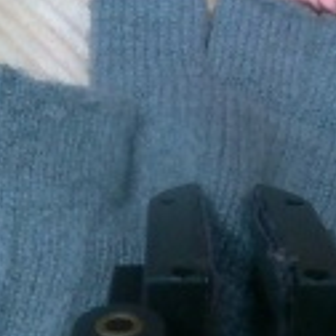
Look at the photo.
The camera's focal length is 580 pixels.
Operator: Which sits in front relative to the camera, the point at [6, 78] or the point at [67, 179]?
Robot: the point at [67, 179]
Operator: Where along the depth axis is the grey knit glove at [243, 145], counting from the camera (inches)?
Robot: 4.0 inches
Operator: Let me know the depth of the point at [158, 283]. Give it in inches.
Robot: 2.8 inches
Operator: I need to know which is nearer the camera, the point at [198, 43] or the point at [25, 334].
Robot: the point at [25, 334]
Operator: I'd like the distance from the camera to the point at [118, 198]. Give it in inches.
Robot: 4.0 inches
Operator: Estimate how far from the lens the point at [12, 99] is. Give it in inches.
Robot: 4.4 inches
